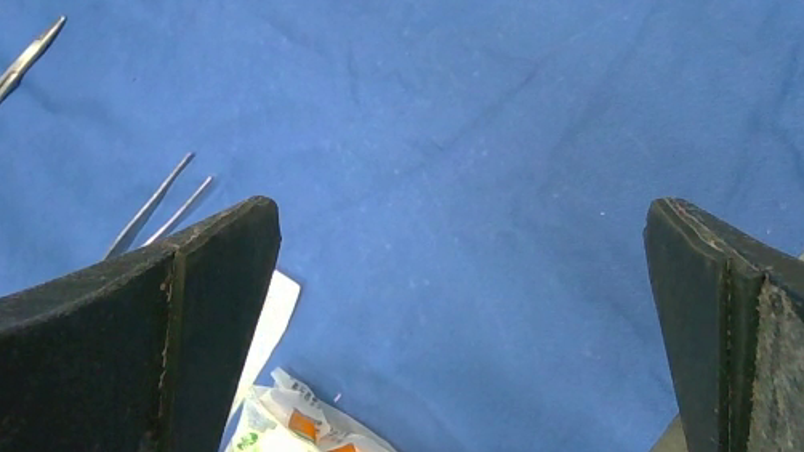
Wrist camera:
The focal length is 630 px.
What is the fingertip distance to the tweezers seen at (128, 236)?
About 26.3 cm.
